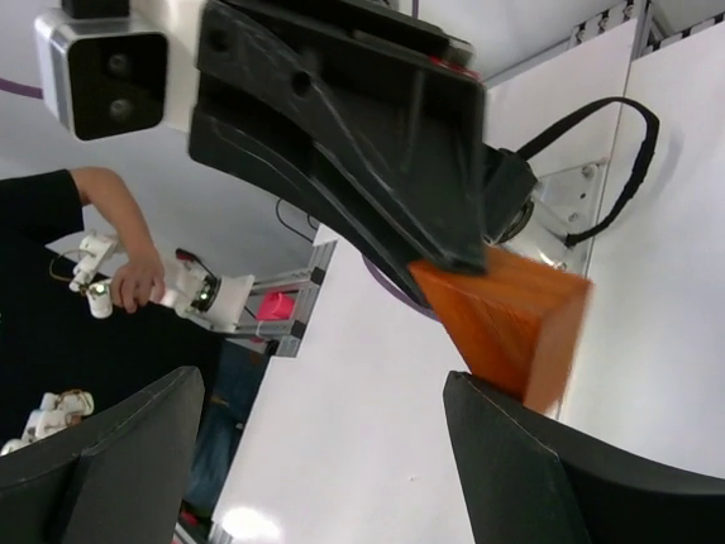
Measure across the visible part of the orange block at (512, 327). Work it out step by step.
Physical size ≈ 4.4 cm
Edges: (428, 299), (574, 349)
Size in the image = sqrt((574 - 428)^2 + (349 - 299)^2) = 154 px
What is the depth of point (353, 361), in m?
0.75
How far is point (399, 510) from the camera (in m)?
0.56
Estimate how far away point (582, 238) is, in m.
0.49
